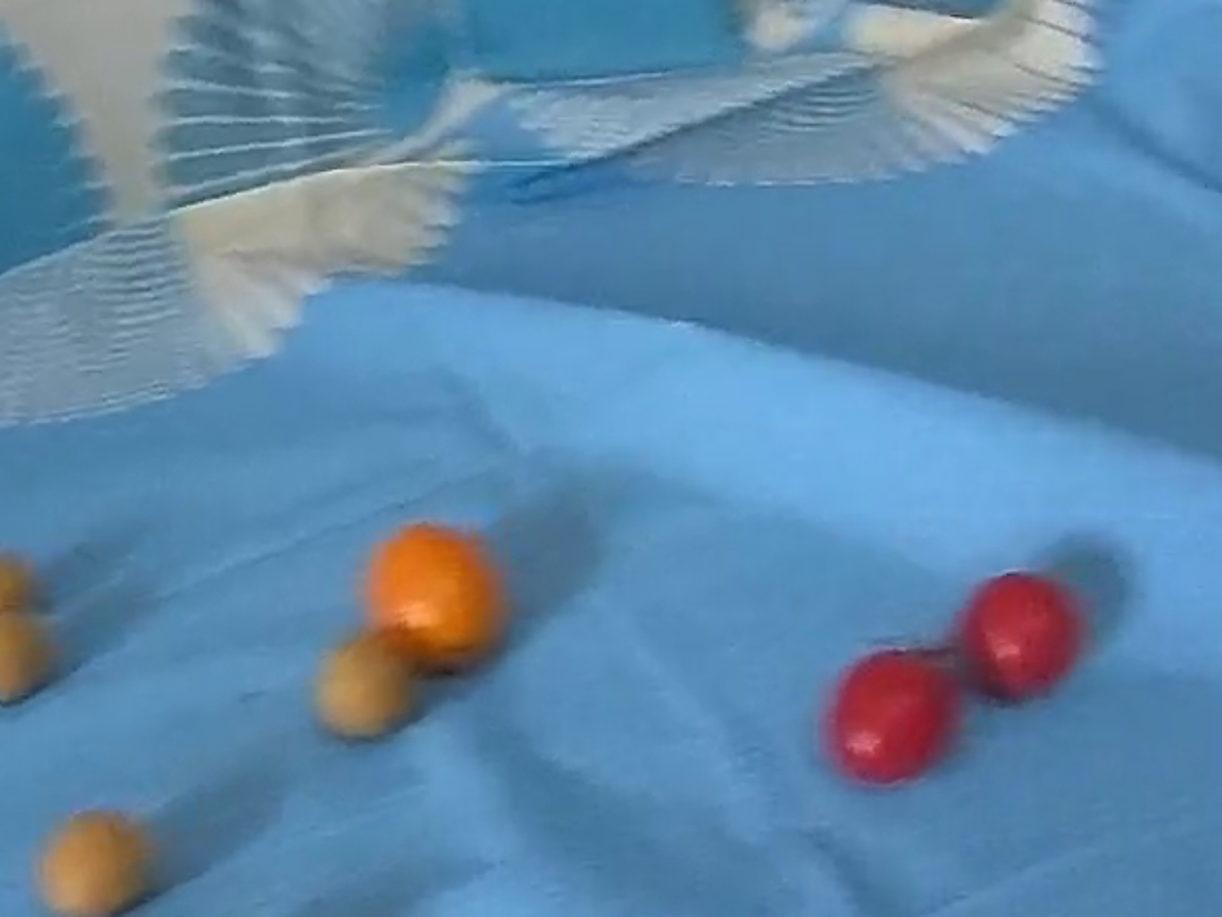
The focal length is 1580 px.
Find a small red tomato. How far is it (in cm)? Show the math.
Location: (890, 723)
Opposite edges: (891, 652), (891, 784)
Size in the image = 784 - 652 = 132 px
Real size: about 3.1 cm
Distance = focal length * real size / size in the image = 1580 * 3.1 / 132 = 37.1 cm
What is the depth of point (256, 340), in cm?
55.4
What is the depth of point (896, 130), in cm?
61.2
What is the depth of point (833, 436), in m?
0.441
